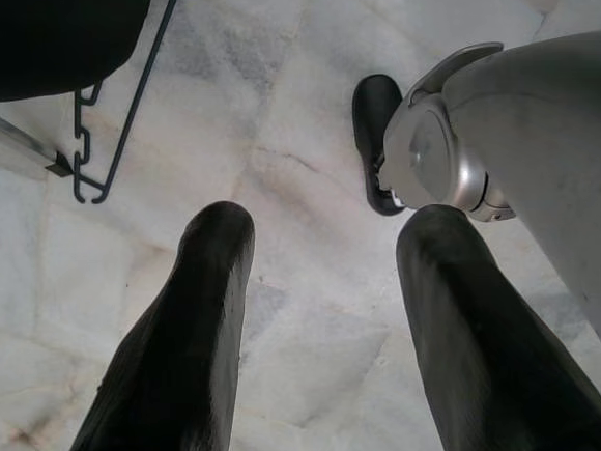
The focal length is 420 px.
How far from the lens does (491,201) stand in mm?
232

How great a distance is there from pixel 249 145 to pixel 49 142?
0.292 m

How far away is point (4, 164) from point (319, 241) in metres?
0.479

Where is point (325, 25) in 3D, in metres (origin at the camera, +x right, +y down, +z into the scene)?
(0.033, -0.257, 0.536)

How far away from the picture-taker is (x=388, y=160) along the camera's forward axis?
412 mm

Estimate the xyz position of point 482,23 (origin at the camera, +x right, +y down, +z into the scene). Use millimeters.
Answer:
(229, -254, 524)

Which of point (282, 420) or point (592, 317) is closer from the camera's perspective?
point (592, 317)

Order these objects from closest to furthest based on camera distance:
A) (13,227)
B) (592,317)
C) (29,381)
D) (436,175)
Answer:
(592,317) → (436,175) → (13,227) → (29,381)

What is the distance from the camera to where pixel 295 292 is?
654mm

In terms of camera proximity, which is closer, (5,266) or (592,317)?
(592,317)

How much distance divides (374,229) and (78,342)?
0.534 metres

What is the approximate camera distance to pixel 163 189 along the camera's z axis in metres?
0.612

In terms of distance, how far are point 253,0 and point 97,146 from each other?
0.297 metres

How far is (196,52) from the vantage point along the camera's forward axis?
553 millimetres

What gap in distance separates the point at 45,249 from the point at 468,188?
0.655 m

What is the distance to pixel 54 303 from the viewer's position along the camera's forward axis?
0.684 m

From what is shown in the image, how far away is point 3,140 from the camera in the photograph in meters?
0.519

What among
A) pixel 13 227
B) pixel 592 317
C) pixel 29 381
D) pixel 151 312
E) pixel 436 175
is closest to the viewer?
pixel 151 312

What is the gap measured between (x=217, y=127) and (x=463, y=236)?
53.7cm

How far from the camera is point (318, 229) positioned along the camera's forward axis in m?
0.621

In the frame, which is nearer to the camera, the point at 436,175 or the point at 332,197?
the point at 436,175

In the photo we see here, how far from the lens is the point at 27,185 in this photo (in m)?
0.615

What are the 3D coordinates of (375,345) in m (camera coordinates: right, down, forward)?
(0.120, 0.192, 0.670)
